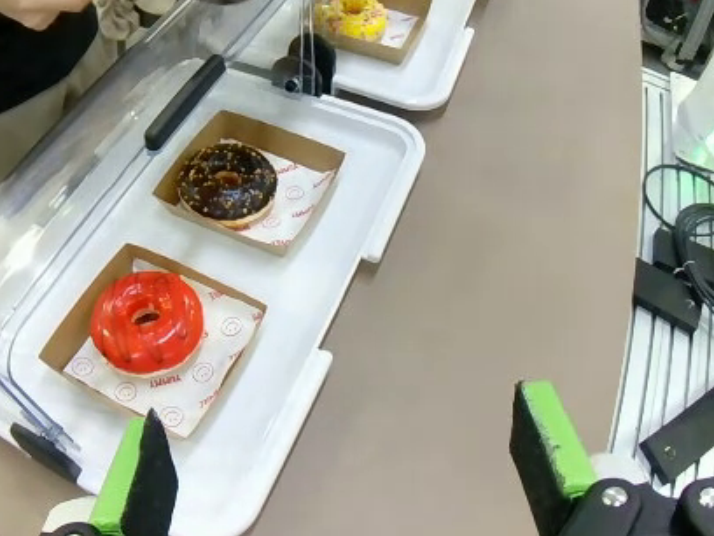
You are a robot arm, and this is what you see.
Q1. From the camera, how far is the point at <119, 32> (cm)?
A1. It's roughly 170.4 centimetres from the lens.

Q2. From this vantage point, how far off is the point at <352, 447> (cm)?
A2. Around 47.8 centimetres.

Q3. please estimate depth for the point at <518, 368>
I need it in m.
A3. I'd say 0.533 metres.

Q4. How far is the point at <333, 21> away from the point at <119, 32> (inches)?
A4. Roughly 49.5 inches in a straight line.

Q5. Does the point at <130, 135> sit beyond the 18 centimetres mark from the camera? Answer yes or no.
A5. yes

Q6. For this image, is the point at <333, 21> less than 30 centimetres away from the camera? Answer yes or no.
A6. no

